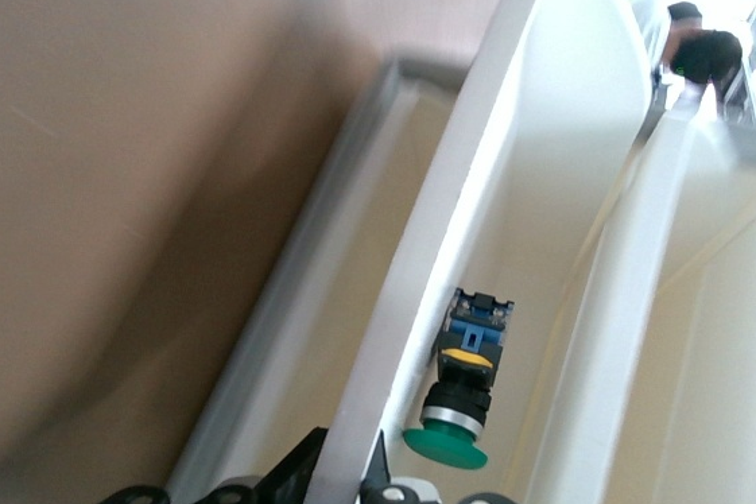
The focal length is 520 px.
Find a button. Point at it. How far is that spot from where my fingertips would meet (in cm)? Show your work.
Where the fingertips would meet: at (343, 455), depth ≈ 16.4 cm
Button: at (460, 394), depth ≈ 22.6 cm
Ahead = object depth − fingertip depth = 22.6 − 16.4 = 6.2 cm
Right of the fingertips ≈ 4.7 cm
Down from the fingertips ≈ -0.3 cm
Straight-line distance = √(ahead² + right² + down²) = √(6.2² + 4.7² + (-0.3)²) = 7.8 cm
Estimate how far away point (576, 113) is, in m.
0.250
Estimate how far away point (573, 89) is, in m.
0.236
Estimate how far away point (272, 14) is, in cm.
18.6
